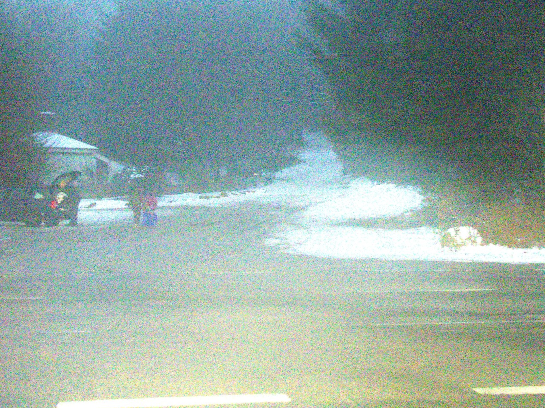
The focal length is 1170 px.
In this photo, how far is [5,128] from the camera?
45785 mm

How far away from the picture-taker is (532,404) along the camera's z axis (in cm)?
789

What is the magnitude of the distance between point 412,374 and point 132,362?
7.55 ft

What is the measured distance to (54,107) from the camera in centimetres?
4931

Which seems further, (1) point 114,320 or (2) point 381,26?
(2) point 381,26

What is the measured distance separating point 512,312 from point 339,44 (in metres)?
29.9

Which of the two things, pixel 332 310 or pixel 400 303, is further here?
pixel 400 303

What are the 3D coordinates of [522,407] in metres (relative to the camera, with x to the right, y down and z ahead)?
(1.69, 1.37, 7.90)

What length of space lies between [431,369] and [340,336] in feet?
6.38

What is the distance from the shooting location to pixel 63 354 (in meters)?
10.1

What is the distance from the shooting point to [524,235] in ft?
88.3

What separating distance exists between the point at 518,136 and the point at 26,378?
33.1 metres

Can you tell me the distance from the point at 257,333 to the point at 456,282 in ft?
21.9

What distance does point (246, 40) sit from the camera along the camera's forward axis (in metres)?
71.6

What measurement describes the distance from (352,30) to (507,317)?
99.9 ft

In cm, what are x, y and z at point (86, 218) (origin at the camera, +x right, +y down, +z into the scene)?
(-640, 50, 4003)

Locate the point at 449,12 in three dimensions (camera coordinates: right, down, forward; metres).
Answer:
(5.82, -6.25, 38.27)

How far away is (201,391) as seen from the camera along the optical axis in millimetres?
8181

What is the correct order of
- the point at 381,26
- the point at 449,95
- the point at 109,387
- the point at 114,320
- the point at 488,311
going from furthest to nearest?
the point at 381,26 > the point at 449,95 > the point at 488,311 > the point at 114,320 > the point at 109,387

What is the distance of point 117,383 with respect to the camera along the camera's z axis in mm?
8662

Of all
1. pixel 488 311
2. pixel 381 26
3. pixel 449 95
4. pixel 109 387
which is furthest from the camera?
pixel 381 26

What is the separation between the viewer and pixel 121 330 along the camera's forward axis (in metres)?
11.7
